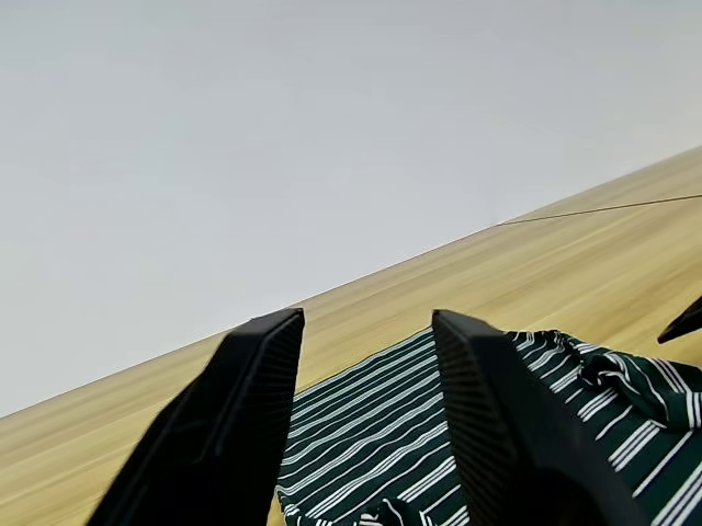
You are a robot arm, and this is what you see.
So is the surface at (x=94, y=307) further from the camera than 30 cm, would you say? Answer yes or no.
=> Yes.
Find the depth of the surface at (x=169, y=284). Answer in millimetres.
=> 663 mm.
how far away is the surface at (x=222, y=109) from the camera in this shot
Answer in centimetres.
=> 63.2 cm.
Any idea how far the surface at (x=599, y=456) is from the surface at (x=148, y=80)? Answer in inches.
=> 30.2 in.
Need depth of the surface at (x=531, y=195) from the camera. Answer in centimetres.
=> 94.8 cm.
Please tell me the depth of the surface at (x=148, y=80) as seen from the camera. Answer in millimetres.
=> 580 mm.
